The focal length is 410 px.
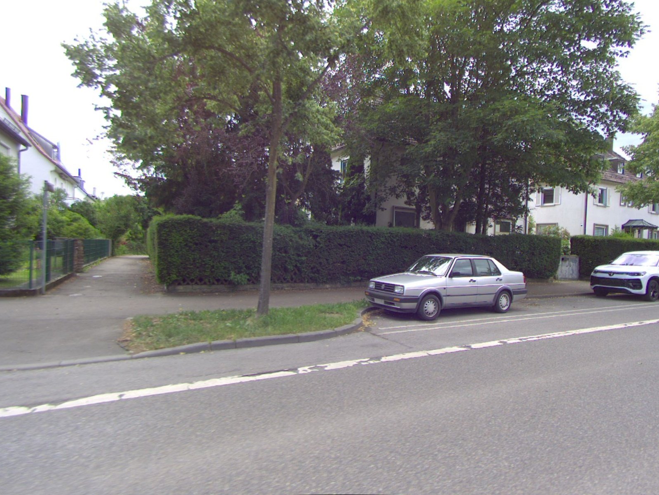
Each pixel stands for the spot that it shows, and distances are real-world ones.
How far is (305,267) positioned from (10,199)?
25.1ft

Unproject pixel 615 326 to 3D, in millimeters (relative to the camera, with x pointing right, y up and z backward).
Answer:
(5859, -1543, -8051)

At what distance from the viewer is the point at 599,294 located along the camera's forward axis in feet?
44.7

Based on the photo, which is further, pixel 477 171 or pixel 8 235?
pixel 477 171

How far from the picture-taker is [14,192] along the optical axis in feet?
33.9

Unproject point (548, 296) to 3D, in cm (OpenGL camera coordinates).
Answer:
(715, -153, -1295)

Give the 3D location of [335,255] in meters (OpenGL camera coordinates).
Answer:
(0.19, -0.24, -12.60)

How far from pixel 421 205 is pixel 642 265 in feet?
31.8

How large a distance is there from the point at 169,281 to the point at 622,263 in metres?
14.8

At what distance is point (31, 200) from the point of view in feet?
35.6

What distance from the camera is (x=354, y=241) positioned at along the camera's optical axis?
12857 millimetres

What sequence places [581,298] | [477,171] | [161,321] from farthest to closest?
[477,171], [581,298], [161,321]

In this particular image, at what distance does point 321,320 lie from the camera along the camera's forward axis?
7.27 meters

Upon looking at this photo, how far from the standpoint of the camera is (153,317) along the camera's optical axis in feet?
24.2

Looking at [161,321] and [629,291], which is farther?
[629,291]

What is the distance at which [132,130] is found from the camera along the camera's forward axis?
18.7ft

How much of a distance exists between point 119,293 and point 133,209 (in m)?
23.7

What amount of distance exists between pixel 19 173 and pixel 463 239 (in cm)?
1367

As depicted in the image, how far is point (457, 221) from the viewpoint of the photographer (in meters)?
20.5

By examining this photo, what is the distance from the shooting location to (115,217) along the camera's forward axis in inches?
1176

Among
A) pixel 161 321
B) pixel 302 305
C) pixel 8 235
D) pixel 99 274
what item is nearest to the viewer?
pixel 161 321

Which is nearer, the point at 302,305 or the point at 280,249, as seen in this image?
the point at 302,305

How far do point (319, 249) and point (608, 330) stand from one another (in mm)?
7545
